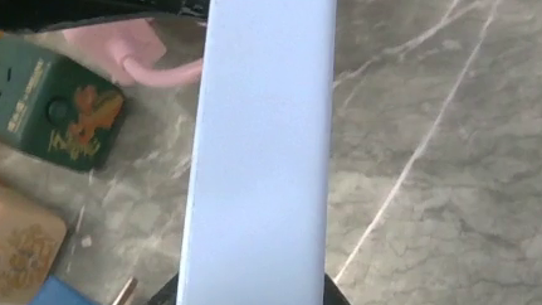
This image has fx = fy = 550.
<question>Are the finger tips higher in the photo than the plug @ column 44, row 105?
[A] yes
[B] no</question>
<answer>[B] no</answer>
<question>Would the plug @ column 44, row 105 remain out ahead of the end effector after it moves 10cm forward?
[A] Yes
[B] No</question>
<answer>[A] Yes</answer>
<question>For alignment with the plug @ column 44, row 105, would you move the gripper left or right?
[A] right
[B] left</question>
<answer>[B] left</answer>
